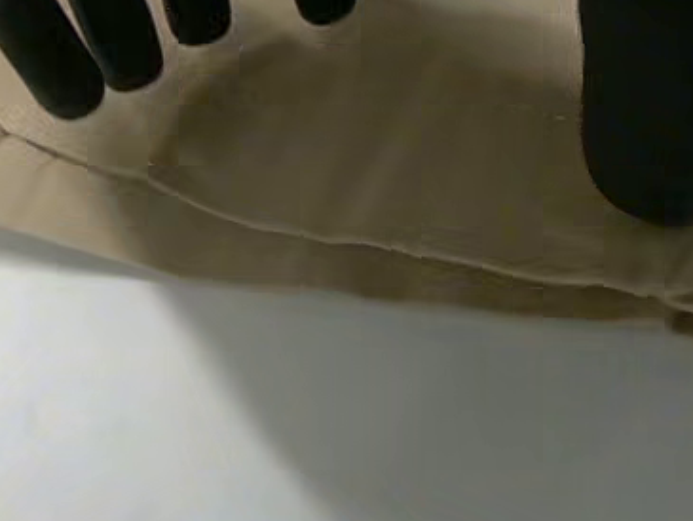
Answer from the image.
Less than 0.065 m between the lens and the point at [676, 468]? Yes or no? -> No.
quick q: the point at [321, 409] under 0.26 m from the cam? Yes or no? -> Yes.
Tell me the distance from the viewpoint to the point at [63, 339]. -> Approximately 0.18 m.
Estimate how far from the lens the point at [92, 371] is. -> Depth: 0.17 m.
